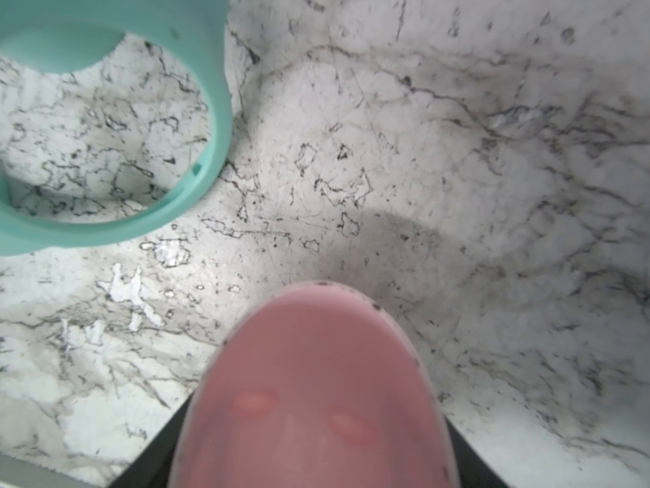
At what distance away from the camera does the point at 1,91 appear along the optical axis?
9.5 cm

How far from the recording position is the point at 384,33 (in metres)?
0.10

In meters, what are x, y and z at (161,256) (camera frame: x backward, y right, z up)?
(-0.108, -0.068, -0.005)

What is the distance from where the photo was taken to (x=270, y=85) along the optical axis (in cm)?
9.8

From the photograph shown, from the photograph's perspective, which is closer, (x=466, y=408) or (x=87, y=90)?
(x=87, y=90)

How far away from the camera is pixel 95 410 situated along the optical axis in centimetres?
12.0

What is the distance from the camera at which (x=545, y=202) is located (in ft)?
0.35

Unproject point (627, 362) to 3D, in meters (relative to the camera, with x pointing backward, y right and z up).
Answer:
(-0.121, 0.123, -0.045)

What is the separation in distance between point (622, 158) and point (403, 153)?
79 millimetres

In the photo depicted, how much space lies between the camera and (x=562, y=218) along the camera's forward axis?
0.11m

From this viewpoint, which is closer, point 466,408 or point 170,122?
point 170,122

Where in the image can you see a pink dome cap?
(316,371)

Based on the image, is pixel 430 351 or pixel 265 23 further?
pixel 430 351

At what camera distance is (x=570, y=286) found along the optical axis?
11.4 cm

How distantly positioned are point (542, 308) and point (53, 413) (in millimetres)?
218

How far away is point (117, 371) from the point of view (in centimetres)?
11.7

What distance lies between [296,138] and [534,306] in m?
0.11

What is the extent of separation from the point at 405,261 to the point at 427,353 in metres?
0.04
